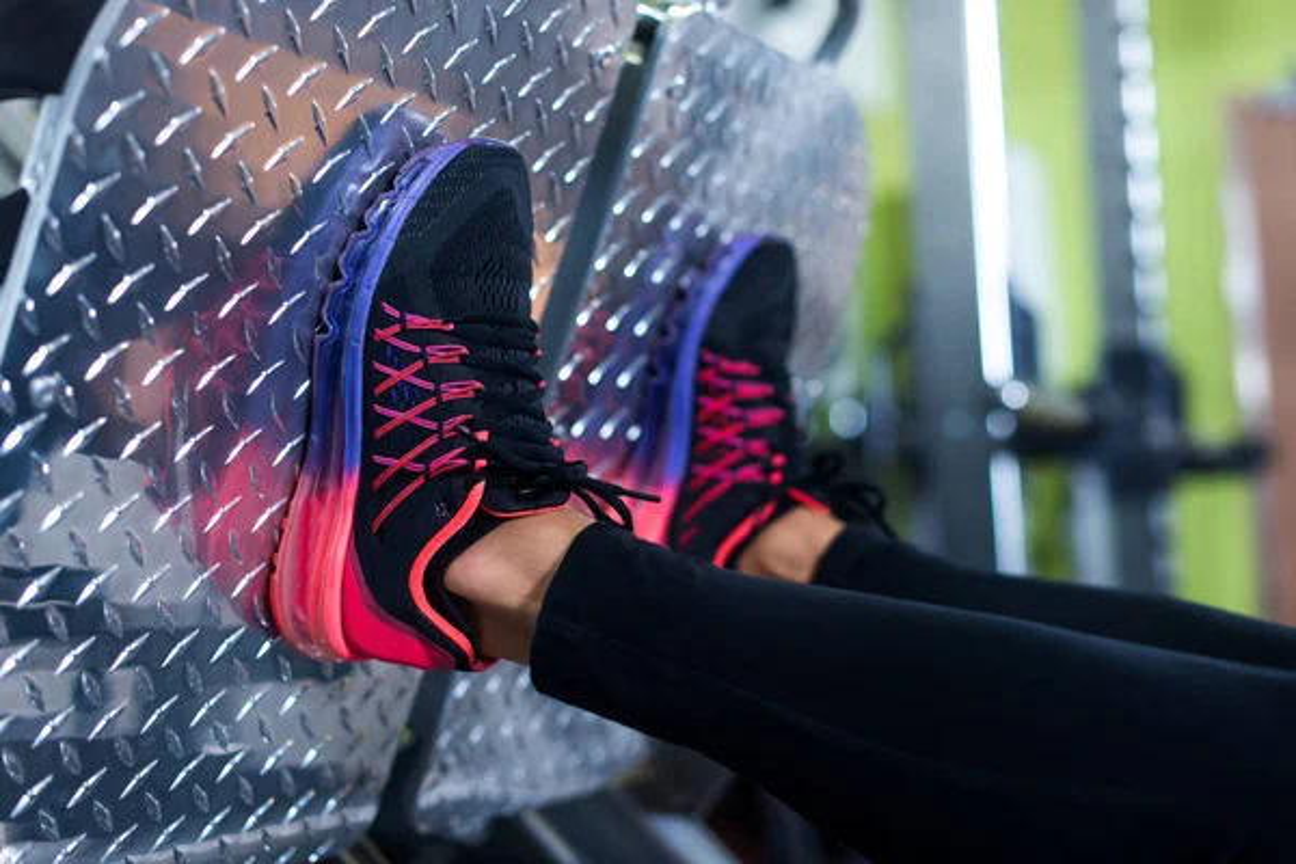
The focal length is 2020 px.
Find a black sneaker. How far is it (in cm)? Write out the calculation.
Location: (422, 415)
Edges: (370, 657), (482, 143)
Size in the image = √((482 − 370)² + (657 − 143)²) = 526 px
Actual size ≈ 25.0 cm
Distance = focal length × actual size / size in the image = 2020 × 25.0 / 526 = 96.0 cm
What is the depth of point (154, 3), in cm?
83.0
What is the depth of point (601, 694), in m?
0.901
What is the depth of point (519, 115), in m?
1.035
